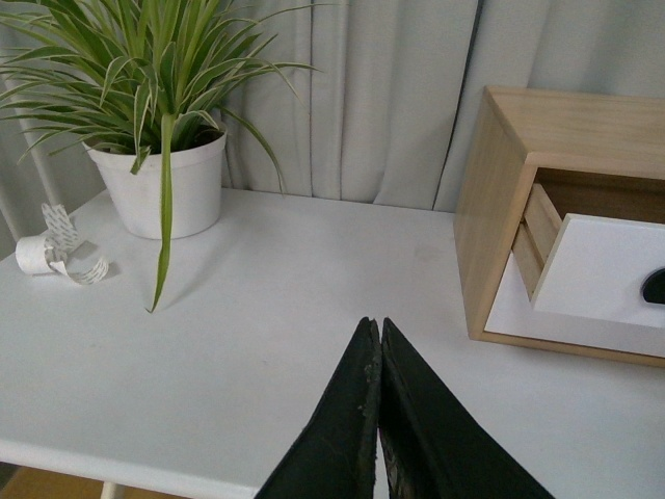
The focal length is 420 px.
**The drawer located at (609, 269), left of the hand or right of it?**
Pretty sure it's right.

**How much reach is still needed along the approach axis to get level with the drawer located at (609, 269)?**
Looks like 15.3 centimeters.

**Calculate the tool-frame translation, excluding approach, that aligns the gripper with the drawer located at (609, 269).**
Go 17.4 centimeters to the right and 7.8 centimeters down.

